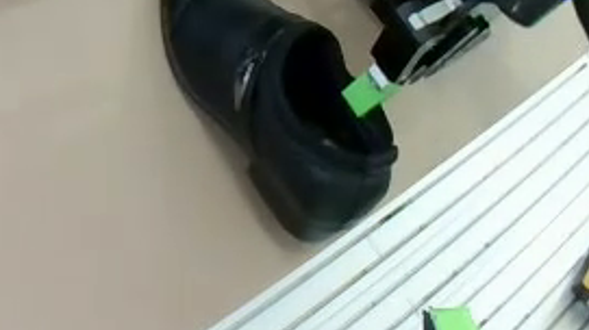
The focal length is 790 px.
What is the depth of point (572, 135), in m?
0.926
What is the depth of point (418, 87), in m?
0.684
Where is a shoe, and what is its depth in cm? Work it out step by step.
Pixel: (264, 68)
Edge pixels: (212, 119), (330, 33)
Apparent size = sqrt((330 - 212)^2 + (119 - 33)^2) = 146 px
True size ≈ 10.3 cm
Depth = focal length * true size / apparent size = 790 * 10.3 / 146 = 55.7 cm
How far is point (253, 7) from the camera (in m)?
0.562
